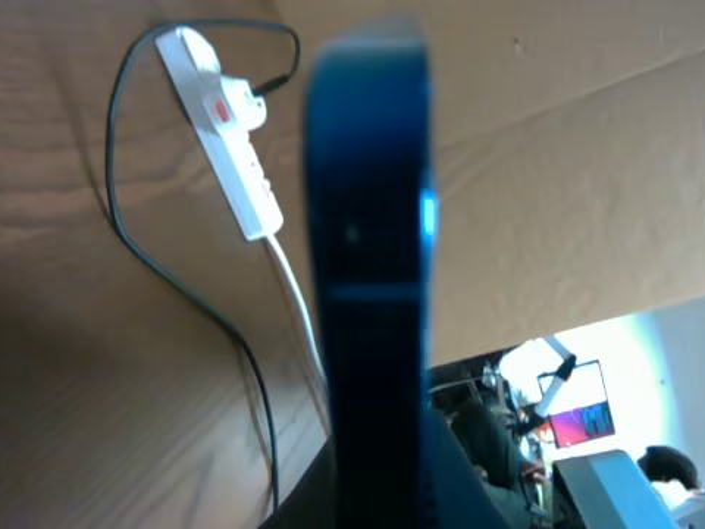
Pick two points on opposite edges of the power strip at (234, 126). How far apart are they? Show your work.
Actual size ≈ 20.5 cm
Edge pixels: (187, 28), (281, 225)
Apparent size = √((281 - 187)² + (225 - 28)²) = 218 px
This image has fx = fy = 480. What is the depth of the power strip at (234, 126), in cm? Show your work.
Distance from the camera = focal length · actual size / apparent size = 480 · 20.5 / 218 = 45.1 cm
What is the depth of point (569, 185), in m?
0.85
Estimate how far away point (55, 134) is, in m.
0.30
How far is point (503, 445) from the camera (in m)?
2.10
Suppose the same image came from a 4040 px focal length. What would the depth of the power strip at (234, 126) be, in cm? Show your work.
Distance from the camera = focal length · actual size / apparent size = 4040 · 20.5 / 218 = 379.9 cm
